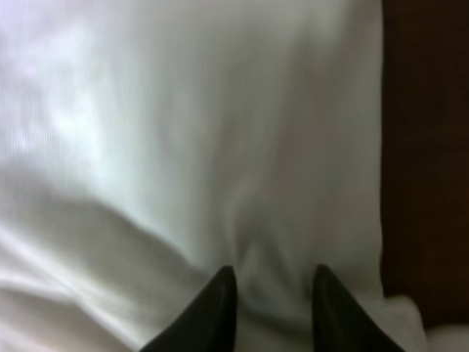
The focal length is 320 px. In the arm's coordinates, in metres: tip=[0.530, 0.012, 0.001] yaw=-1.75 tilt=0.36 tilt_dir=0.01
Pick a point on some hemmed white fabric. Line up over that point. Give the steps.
Hemmed white fabric: pixel (173, 117)
Spot straight below the gripper: (274, 291)
Error right in the image ~ -0.030 m
Error up in the image ~ 0.052 m
Image right, in the arm's axes = (cos(yaw), sin(yaw)) = (cos(-1.75), sin(-1.75)) = (-0.178, -0.984)
Image up, in the arm's axes = (-sin(yaw), cos(yaw)) = (0.984, -0.178)
Move = error right * image right + error up * image up = -0.030 * (-0.178, -0.984) + 0.052 * (0.984, -0.178) = (0.057, 0.020) m
New position = tip + move = (0.530, 0.012) + (0.057, 0.020) = (0.587, 0.032) m
Distance to move = sqrt(0.057**2 + 0.020**2) = 0.060 m
Lined up already (within 0.02 m)? 0.060 >= 0.02, so no
